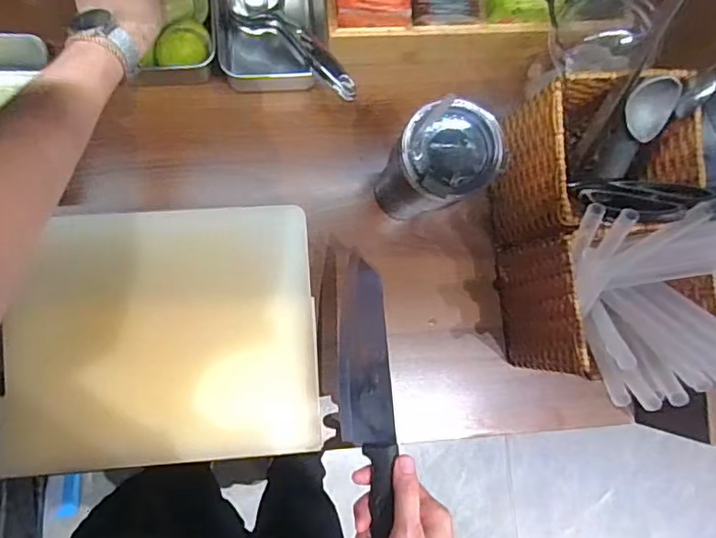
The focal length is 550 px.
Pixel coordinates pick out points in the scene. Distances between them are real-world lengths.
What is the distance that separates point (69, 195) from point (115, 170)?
0.05 m

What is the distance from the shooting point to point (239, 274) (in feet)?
1.80

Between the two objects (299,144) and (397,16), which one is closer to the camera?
(397,16)

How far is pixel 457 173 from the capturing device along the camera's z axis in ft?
1.45

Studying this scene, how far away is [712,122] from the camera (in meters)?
0.57

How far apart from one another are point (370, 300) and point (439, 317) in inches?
5.17

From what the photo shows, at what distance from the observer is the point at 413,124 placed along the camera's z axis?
43.5 centimetres

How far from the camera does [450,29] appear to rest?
54.3 centimetres

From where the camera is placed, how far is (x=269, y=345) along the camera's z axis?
0.55 m

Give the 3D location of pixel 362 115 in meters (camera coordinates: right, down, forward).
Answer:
(0.002, -0.159, 0.582)

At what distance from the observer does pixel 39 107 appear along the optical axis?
1.021ft

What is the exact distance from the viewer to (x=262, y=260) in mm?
550

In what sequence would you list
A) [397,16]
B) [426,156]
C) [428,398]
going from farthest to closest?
[428,398], [397,16], [426,156]

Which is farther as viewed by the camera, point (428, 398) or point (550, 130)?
point (428, 398)

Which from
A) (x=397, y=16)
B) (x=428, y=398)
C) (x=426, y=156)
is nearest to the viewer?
(x=426, y=156)

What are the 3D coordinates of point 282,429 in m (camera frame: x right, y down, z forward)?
(-0.076, 0.158, 0.536)

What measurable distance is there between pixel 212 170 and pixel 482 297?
1.032 feet

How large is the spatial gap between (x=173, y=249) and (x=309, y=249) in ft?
0.45

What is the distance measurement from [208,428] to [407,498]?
0.704 feet

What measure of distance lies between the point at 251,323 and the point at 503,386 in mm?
266

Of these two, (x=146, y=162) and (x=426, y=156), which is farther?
(x=146, y=162)

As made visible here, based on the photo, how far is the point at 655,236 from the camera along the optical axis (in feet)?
1.50

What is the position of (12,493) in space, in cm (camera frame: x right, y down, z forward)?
(-56.5, 36.7, 83.5)
